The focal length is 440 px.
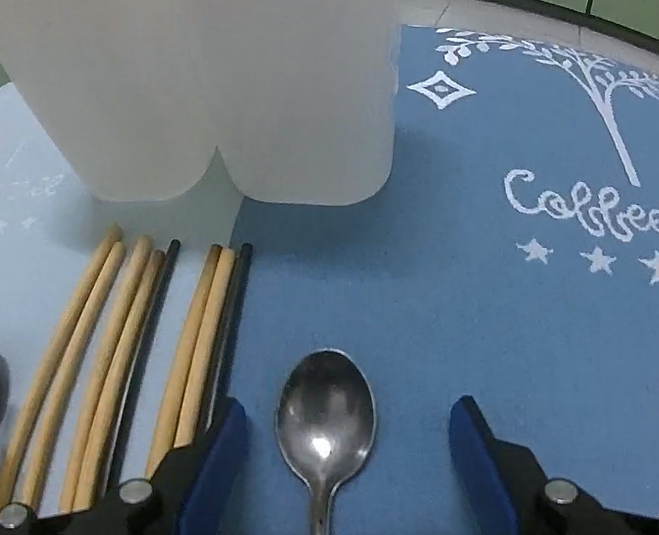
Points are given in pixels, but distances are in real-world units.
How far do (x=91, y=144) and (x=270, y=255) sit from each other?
8.6 cm

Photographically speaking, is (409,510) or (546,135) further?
(546,135)

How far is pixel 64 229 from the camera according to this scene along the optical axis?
179 millimetres

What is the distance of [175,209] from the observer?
176 mm

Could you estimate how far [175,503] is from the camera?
7.1 centimetres

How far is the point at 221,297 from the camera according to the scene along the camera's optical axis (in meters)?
0.147

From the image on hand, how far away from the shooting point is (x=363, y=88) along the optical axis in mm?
124

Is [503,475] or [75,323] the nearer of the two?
[503,475]

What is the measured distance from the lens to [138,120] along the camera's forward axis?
144 mm

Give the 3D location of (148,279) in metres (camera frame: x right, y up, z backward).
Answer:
(-0.067, -0.004, -0.154)

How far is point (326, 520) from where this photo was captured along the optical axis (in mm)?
103

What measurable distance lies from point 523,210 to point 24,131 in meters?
0.304

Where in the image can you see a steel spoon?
(324, 415)

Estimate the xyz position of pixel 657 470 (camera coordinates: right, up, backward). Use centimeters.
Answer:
(10.3, -6.2, -9.8)

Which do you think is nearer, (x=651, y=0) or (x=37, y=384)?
(x=37, y=384)

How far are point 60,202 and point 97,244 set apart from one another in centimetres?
4.6

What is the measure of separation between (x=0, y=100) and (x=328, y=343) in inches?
14.31

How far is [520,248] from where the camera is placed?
148 millimetres
